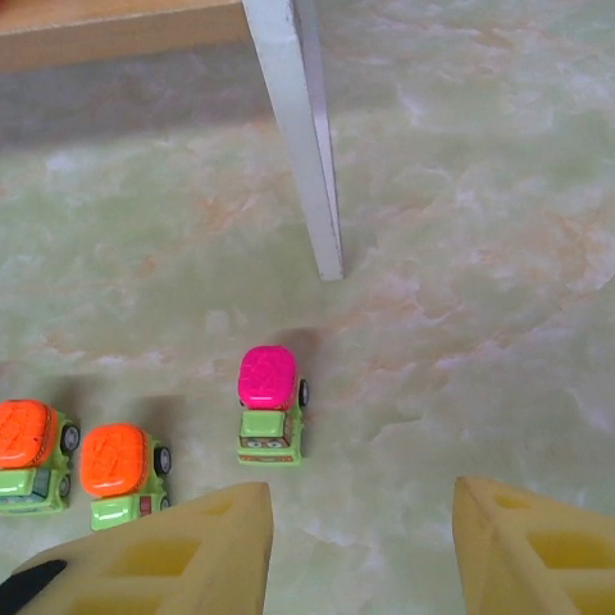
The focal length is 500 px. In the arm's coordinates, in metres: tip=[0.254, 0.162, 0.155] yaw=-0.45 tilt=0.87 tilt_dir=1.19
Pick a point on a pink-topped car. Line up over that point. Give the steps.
Pink-topped car: pixel (274, 396)
Where the gripper would land: (388, 524)
Error right in the image ~ -0.046 m
Error up in the image ~ 0.052 m
Image right, in the arm's axes = (cos(yaw), sin(yaw)) = (cos(-0.45), sin(-0.45)) = (0.900, -0.435)
Image up, in the arm's axes = (-sin(yaw), cos(yaw)) = (0.435, 0.900)
Move = error right * image right + error up * image up = -0.046 * (0.900, -0.435) + 0.052 * (0.435, 0.900) = (-0.019, 0.067) m
Goal = tip + move = (0.254, 0.162) + (-0.019, 0.067) = (0.235, 0.229) m
Distance to move = sqrt((-0.019)**2 + 0.067**2) = 0.070 m
Lined up before moving (within 0.02 m)? 0.070 >= 0.02, so no
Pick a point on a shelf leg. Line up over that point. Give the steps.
Shelf leg: pixel (282, 24)
Where the gripper would land: (388, 524)
Error right in the image ~ -0.017 m
Error up in the image ~ 0.116 m
Image right, in the arm's axes = (cos(yaw), sin(yaw)) = (cos(-0.45), sin(-0.45)) = (0.900, -0.435)
Image up, in the arm's axes = (-sin(yaw), cos(yaw)) = (0.435, 0.900)
Move = error right * image right + error up * image up = -0.017 * (0.900, -0.435) + 0.116 * (0.435, 0.900) = (0.035, 0.112) m
Goal = tip + move = (0.254, 0.162) + (0.035, 0.112) = (0.289, 0.274) m
Distance to move = sqrt(0.035**2 + 0.112**2) = 0.117 m
Lined up before moving (within 0.02 m)? 0.117 >= 0.02, so no
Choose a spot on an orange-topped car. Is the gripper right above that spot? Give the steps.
Orange-topped car: pixel (30, 445)
Where the gripper would land: (388, 524)
Error right in the image ~ -0.154 m
Error up in the image ~ 0.033 m
Image right, in the arm's axes = (cos(yaw), sin(yaw)) = (cos(-0.45), sin(-0.45)) = (0.900, -0.435)
Image up, in the arm's axes = (-sin(yaw), cos(yaw)) = (0.435, 0.900)
Move = error right * image right + error up * image up = -0.154 * (0.900, -0.435) + 0.033 * (0.435, 0.900) = (-0.124, 0.097) m
Goal = tip + move = (0.254, 0.162) + (-0.124, 0.097) = (0.130, 0.259) m
Distance to move = sqrt((-0.124)**2 + 0.097**2) = 0.157 m
Lined up (within 0.02 m)? 0.157 >= 0.02, so no
